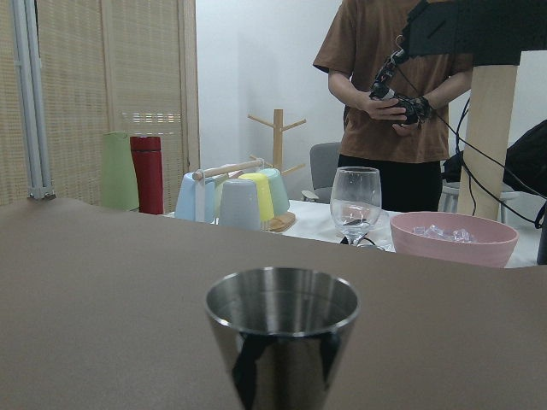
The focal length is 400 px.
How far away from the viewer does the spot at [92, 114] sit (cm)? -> Close to 147.2 cm.
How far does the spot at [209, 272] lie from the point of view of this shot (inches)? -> Estimated at 17.1 in.
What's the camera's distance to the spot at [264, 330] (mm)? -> I'd estimate 142 mm.
